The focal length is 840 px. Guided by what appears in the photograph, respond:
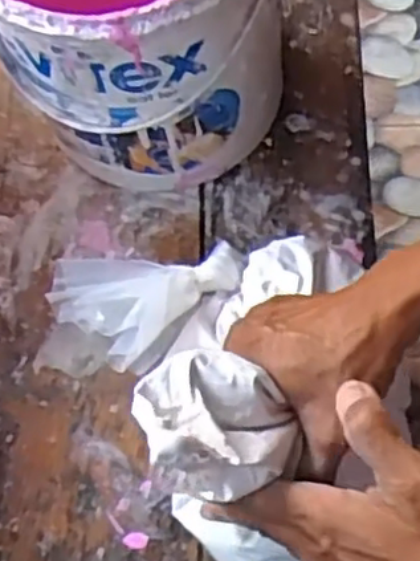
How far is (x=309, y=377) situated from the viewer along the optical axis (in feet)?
1.269

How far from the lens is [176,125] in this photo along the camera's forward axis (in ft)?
1.721

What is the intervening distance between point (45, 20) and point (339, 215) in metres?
0.251

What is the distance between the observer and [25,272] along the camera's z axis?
1.938ft

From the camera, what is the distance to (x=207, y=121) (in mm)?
532

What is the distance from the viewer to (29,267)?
0.592m

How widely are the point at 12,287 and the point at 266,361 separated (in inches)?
9.95

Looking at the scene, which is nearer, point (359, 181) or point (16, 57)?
point (16, 57)

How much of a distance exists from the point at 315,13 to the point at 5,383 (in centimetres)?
35.8

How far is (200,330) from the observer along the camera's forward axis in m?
0.504

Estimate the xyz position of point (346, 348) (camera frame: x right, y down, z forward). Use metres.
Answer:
(0.062, 0.031, 0.382)

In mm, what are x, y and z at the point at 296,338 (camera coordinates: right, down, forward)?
(40, 27, 393)

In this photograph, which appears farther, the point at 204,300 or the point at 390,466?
the point at 204,300

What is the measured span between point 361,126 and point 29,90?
23.7cm

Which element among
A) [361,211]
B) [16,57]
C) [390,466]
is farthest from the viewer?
[361,211]

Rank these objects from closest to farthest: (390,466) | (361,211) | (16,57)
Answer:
(390,466) → (16,57) → (361,211)

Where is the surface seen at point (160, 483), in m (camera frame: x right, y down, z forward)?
(-0.020, 0.082, 0.343)

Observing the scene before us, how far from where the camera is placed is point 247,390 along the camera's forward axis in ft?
1.271

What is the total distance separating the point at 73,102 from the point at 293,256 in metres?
0.160

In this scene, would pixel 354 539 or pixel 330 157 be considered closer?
pixel 354 539

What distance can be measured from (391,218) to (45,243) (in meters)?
0.901

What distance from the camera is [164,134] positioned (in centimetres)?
53.0

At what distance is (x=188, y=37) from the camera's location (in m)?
0.449
